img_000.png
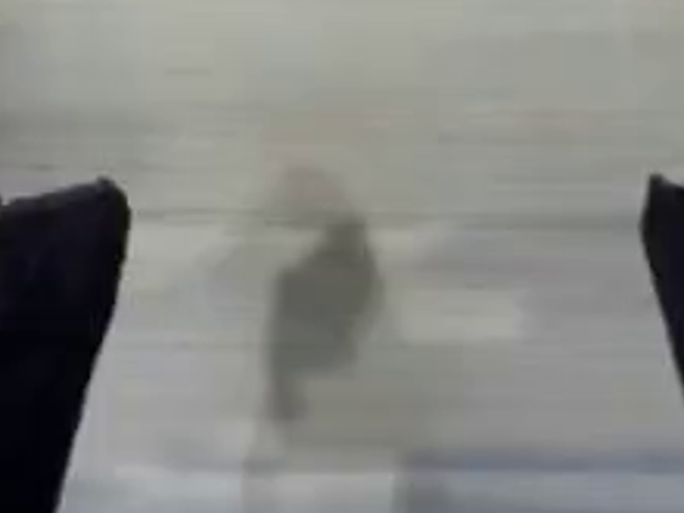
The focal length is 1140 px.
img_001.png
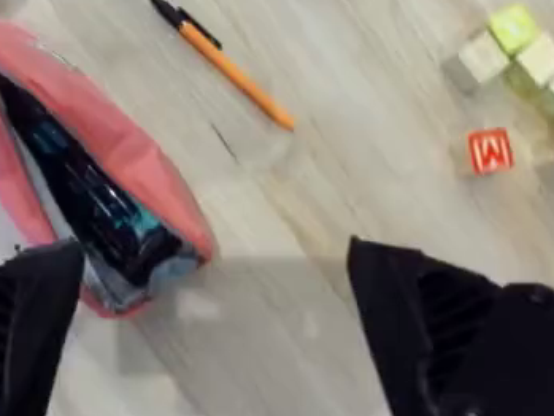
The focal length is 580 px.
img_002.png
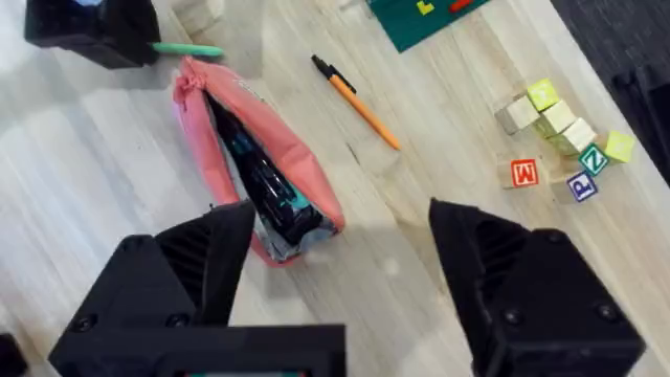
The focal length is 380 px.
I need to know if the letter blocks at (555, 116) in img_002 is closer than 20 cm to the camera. no
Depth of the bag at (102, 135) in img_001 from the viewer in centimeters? Around 34.2 cm.
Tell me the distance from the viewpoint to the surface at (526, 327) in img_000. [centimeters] It's roughly 42.7 cm from the lens.
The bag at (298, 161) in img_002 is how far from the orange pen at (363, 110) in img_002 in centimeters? Close to 12.4 cm.
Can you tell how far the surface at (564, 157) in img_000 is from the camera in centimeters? Maybe 42.9 cm.
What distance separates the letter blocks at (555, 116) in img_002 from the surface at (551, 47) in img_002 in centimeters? They're about 10.1 cm apart.
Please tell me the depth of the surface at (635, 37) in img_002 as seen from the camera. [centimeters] It's about 139.7 cm away.
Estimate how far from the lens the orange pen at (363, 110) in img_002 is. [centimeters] The depth is 44.3 cm.
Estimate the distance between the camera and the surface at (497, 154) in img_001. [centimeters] Somewhere near 43.9 cm.
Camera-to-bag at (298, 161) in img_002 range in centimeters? That's 35.9 cm.
